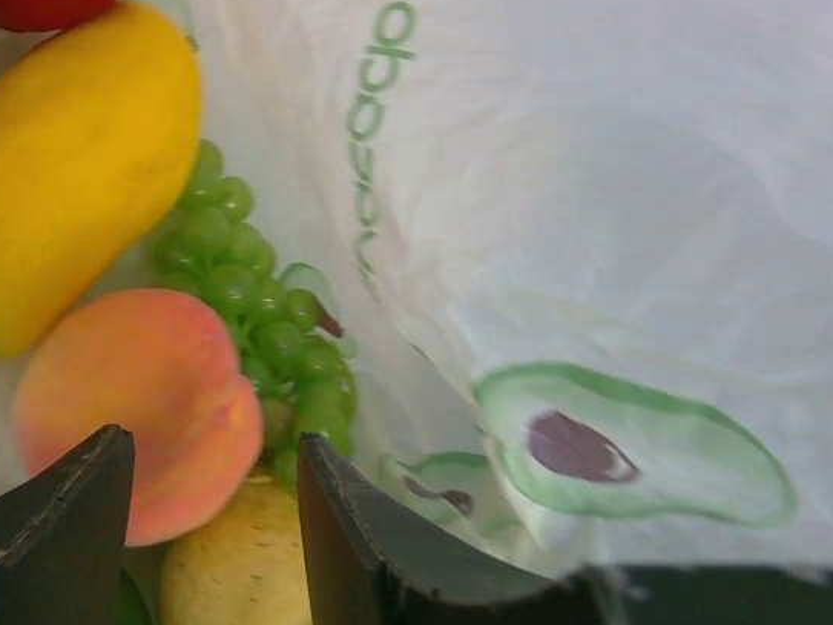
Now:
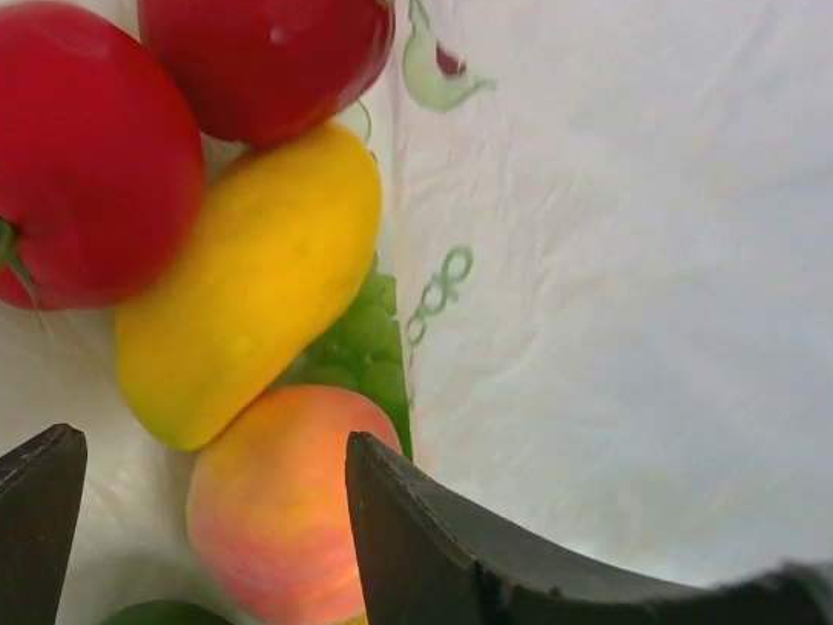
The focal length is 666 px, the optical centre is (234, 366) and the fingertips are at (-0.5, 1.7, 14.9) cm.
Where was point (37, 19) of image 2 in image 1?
out of view
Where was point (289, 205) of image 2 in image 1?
[84, 84]
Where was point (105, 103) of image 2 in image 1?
out of view
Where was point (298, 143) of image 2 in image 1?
[92, 21]
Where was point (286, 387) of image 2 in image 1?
[112, 292]
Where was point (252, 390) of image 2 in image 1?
[72, 293]
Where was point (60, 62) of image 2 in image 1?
out of view
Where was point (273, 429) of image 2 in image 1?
[100, 334]
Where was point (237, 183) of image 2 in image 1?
[27, 66]
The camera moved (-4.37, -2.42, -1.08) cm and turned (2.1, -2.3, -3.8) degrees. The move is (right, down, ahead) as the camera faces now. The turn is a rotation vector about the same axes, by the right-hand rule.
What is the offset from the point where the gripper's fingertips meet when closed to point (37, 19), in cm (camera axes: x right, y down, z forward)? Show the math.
Same point in image 1: out of view, so can't triangulate
Depth: about 15.1 cm
Right of the camera = (x - centre x) * depth / focal length = (37 - 234) * 15.1 / 666 = -4.5 cm
Down from the camera = (y - centre y) * depth / focal length = (19 - 366) * 15.1 / 666 = -7.9 cm
From the fingertips = (right, down, depth) - fingertips = (-4.5, -7.9, 15.1) - (-0.5, 1.7, 14.9) = (-4.0, -9.6, 0.2) cm
Between the fingers? no
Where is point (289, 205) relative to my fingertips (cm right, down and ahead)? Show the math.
Same point in image 1: (84, 84)
Lens distortion: small
Without the rotation = (84, 84) rotated by (-2.1, 2.3, 3.8) degrees = (132, 106)
Shift in x = 132 - 289 = -157 px
Pixels from centre = 132 - 234 = -102 px
Depth = (focal length * move right - pixels from centre * move ahead) / shift = (666 * (-4.37) - (-102) * (-1.08)) / (-157) = (-2910.42 - 110.16) / (-157) = -3020.58 / (-157) = 19.2 cm
Right of the camera = (x - centre x) * depth / focal length = (289 - 234) * 19.2 / 666 = 1.6 cm
Down from the camera = (y - centre y) * depth / focal length = (205 - 366) * 19.2 / 666 = -4.6 cm
From the fingertips = (right, down, depth) - fingertips = (1.6, -4.6, 19.2) - (-0.5, 1.7, 14.9) = (2.1, -6.3, 4.3) cm
Between the fingers? no
